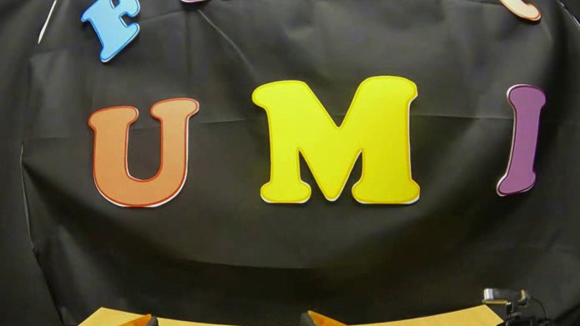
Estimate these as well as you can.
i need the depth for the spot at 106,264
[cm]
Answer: The spot at 106,264 sits about 51.6cm away.
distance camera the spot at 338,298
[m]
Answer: 0.518m, roughly.
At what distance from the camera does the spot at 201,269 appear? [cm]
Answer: About 51.6cm.
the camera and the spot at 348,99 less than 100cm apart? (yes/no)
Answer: Yes.
